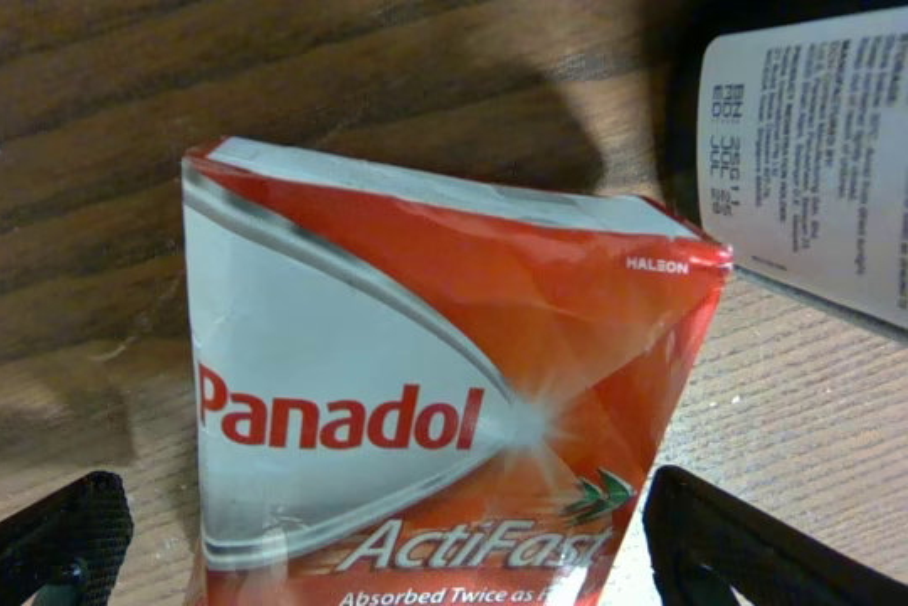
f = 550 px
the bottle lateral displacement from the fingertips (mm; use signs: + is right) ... +55
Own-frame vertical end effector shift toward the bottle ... up
